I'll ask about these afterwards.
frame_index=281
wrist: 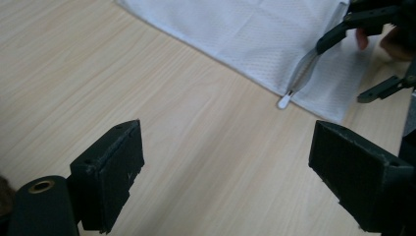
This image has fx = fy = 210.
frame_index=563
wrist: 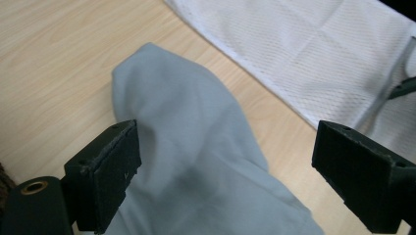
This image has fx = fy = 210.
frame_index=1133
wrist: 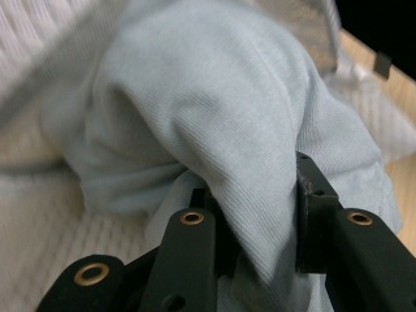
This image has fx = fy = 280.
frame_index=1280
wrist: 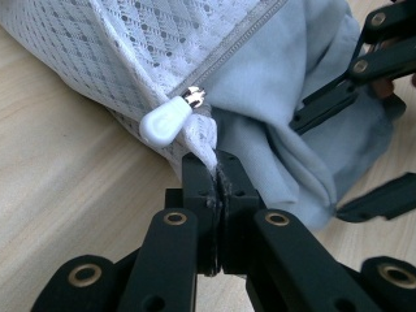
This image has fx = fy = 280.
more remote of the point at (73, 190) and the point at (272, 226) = The point at (73, 190)
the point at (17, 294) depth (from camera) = 99mm
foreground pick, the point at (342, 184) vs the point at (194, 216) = The point at (194, 216)
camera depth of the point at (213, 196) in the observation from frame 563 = 189mm
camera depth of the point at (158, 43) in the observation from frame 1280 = 93mm
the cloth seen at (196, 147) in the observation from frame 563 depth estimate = 197mm
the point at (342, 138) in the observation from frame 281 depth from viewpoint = 77mm
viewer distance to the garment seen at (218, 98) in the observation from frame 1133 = 85mm
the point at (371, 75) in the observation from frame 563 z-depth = 298mm
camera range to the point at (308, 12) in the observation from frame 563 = 328mm
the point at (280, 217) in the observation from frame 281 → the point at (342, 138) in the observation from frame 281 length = 168mm
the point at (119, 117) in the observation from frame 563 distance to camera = 216mm
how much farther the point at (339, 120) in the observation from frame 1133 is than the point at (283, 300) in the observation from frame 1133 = 63mm
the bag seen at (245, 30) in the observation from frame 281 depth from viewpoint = 334mm
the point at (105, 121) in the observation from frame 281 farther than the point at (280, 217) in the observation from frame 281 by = 35mm
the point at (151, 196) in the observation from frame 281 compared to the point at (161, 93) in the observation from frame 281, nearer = The point at (151, 196) in the observation from frame 281
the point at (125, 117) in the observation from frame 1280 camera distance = 139mm
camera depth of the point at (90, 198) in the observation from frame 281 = 62mm
